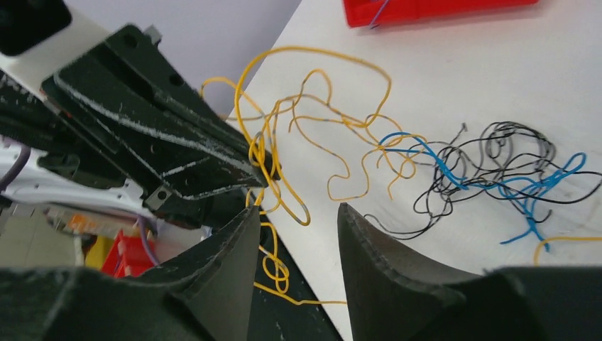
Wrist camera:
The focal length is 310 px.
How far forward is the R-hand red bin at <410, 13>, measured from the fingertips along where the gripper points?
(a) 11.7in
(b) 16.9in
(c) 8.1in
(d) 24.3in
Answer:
a
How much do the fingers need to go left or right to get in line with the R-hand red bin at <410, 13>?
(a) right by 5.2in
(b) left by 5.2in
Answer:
a
